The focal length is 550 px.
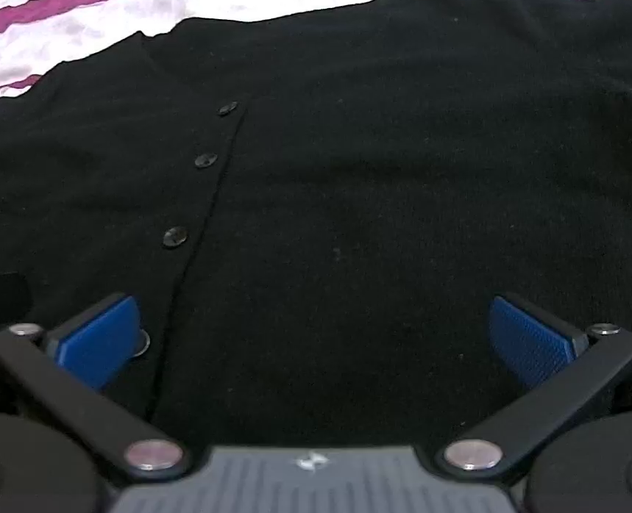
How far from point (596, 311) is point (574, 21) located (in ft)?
0.72

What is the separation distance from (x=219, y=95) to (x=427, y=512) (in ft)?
1.04

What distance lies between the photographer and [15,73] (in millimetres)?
465

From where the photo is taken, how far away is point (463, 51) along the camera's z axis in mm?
306

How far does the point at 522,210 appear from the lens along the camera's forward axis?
0.21 m

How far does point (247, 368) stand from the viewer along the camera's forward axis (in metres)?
0.19

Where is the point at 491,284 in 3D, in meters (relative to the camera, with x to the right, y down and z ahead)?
(0.062, 0.011, 0.190)

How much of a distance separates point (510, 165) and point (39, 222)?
240 millimetres

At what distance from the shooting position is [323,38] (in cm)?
36.2

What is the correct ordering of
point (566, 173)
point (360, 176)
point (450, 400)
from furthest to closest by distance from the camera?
point (360, 176)
point (566, 173)
point (450, 400)

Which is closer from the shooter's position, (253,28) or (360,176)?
(360,176)

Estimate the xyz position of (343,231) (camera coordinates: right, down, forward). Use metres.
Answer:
(0.011, -0.010, 0.223)

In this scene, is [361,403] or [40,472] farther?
[361,403]

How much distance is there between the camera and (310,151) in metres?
0.26

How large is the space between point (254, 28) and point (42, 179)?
0.672ft

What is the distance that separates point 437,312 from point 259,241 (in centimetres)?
8.1

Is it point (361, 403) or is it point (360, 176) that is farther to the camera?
point (360, 176)

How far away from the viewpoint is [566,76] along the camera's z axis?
0.860 feet

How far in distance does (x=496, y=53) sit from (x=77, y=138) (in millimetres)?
266

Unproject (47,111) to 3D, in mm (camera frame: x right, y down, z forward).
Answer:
(-209, -106, 378)

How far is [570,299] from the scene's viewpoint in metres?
0.18

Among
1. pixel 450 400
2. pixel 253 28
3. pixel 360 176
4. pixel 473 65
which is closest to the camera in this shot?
pixel 450 400

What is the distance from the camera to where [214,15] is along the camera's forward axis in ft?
1.44
